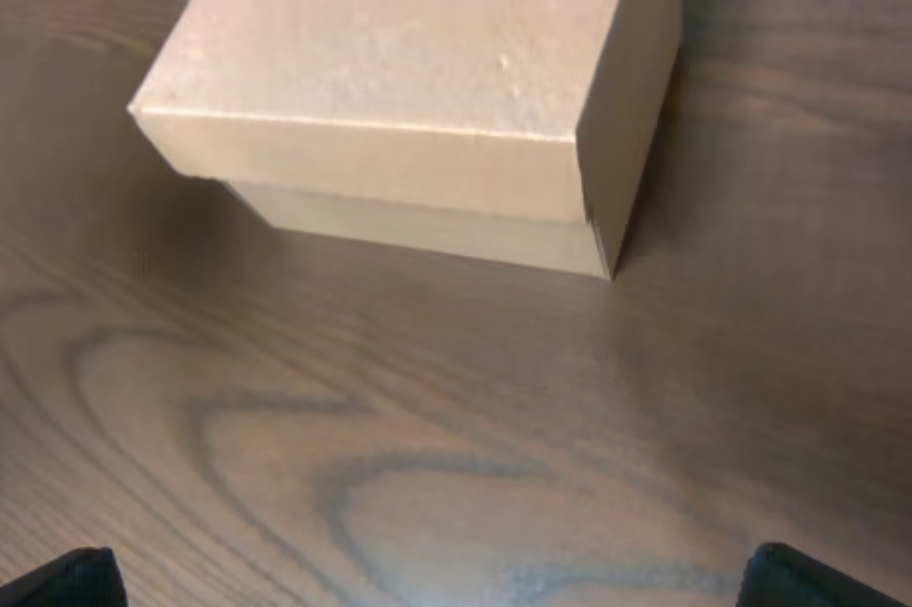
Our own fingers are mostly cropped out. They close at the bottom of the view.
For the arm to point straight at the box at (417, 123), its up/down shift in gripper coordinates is 5 cm up.
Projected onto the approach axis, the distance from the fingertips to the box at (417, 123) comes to 16 cm.
